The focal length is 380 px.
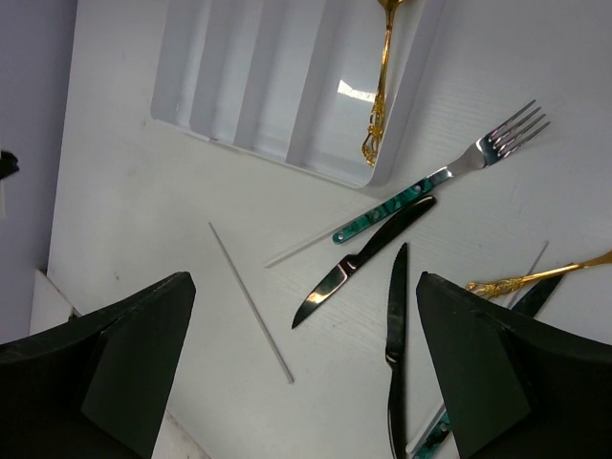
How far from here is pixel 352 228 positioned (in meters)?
0.38

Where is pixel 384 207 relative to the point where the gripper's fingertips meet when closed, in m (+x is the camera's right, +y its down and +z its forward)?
(0.078, -0.040, 0.207)

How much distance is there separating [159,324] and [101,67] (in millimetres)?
710

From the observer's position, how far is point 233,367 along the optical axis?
1.643ft

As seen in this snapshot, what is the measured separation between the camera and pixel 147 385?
0.356 ft

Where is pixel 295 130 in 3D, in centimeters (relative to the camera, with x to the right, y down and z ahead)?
(-0.8, -10.2, 39.4)

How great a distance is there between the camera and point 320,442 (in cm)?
42.3

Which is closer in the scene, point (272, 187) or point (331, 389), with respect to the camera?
point (331, 389)

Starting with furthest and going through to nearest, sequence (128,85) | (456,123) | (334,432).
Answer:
1. (128,85)
2. (334,432)
3. (456,123)

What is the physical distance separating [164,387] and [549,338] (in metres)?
0.11

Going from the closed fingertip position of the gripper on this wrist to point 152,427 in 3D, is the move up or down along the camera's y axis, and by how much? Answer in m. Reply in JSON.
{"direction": "down", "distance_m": 0.040}

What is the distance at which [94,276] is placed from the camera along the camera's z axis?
0.72 meters

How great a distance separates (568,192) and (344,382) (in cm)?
27.4

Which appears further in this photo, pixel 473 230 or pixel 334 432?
pixel 334 432

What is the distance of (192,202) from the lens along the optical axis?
53.6 cm

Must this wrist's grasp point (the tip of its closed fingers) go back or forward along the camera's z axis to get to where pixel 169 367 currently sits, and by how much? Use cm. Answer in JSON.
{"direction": "back", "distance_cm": 2.3}

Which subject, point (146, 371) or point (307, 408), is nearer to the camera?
point (146, 371)

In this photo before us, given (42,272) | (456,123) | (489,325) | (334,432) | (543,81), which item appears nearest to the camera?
(489,325)

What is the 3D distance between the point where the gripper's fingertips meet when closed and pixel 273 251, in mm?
305

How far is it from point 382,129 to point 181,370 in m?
0.46

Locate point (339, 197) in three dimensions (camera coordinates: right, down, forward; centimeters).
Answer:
(3.9, -3.2, 39.4)

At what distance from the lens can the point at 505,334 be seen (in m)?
0.08

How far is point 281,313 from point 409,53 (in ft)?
1.00

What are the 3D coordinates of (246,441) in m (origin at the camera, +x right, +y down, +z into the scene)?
(-0.074, 0.282, 0.493)

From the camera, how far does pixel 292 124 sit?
0.42 metres

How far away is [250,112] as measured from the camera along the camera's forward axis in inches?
17.54

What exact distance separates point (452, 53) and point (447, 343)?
0.952ft
